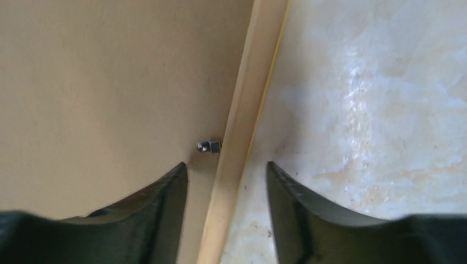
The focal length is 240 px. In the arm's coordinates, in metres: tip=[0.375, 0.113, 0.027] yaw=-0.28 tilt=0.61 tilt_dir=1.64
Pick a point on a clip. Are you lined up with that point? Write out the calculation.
Clip: pixel (208, 147)
Where the gripper would land, going straight down: (229, 162)
Error right in the picture: about -0.013 m
Error up in the picture: about 0.010 m
Picture right, in the arm's axes = (cos(yaw), sin(yaw)) = (cos(-0.28), sin(-0.28)) = (0.961, -0.276)
Picture up, in the arm's axes = (-sin(yaw), cos(yaw)) = (0.276, 0.961)
Move = error right * picture right + error up * picture up = -0.013 * (0.961, -0.276) + 0.010 * (0.276, 0.961) = (-0.010, 0.013) m
Goal = tip + move = (0.375, 0.113) + (-0.010, 0.013) = (0.365, 0.126) m
Distance to move = sqrt((-0.010)^2 + 0.013^2) = 0.016 m
Lined up (within 0.02 m)? 0.016 < 0.02, so yes
